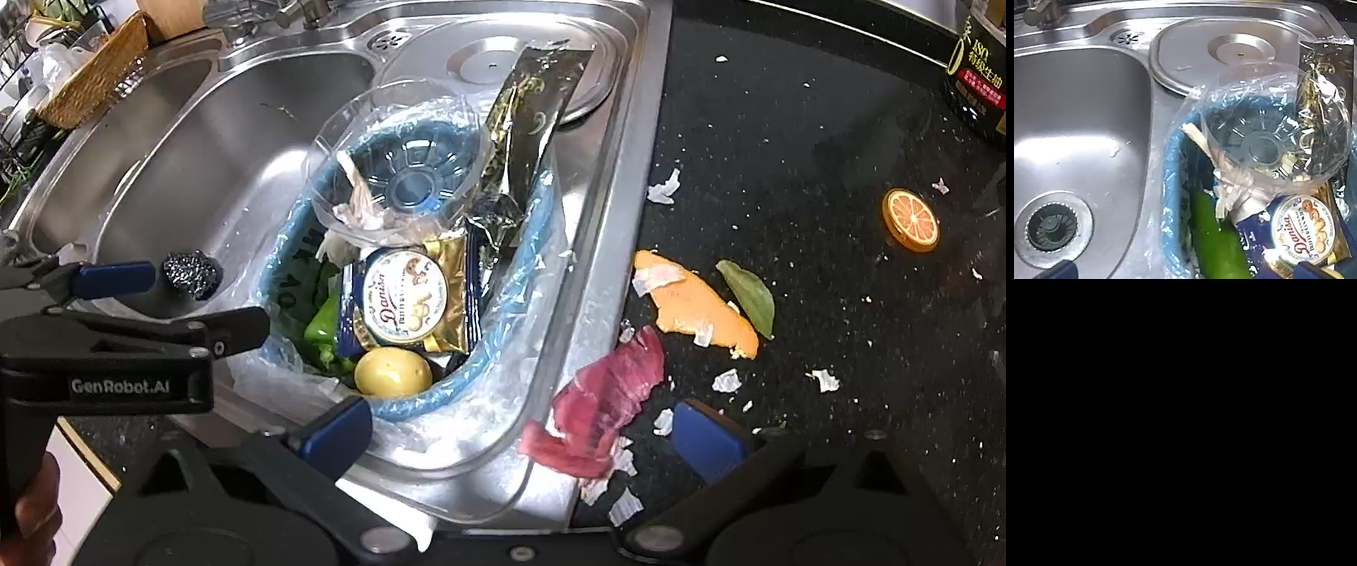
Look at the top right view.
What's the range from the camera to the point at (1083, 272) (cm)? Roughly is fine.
Looks like 36 centimeters.

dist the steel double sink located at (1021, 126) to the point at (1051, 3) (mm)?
Around 187 millimeters.

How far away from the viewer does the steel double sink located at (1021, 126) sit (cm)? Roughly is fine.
It's 46 centimeters away.

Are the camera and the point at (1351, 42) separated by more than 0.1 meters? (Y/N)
Y

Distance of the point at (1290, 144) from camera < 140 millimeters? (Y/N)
N

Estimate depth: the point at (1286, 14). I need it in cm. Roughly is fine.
42 centimeters.

